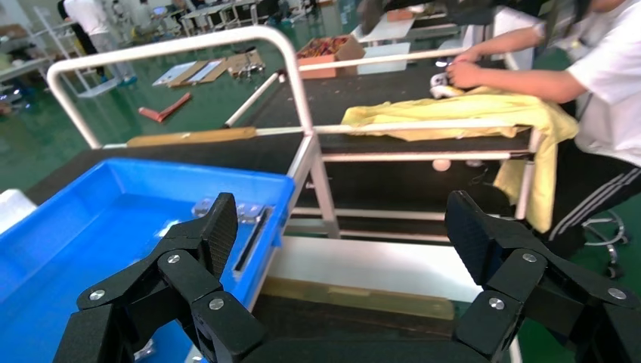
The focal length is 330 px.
[request] Point to a white tube rail, then give the depth in inches. (Use "can't see it" if it's out of view.)
[reply] [182, 45], 27.1 in
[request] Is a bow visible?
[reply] no
